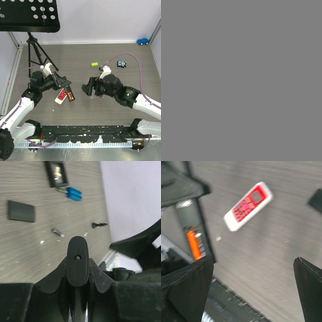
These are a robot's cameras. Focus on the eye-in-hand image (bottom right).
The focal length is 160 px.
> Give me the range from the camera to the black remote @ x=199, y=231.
about 21.7 centimeters
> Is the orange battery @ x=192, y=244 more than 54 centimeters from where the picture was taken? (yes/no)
no
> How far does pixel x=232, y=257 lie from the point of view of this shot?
about 41.5 centimeters
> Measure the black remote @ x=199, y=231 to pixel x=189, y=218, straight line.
about 2.1 centimeters
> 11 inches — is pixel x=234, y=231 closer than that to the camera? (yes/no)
no
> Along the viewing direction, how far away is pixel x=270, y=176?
about 36.4 centimeters
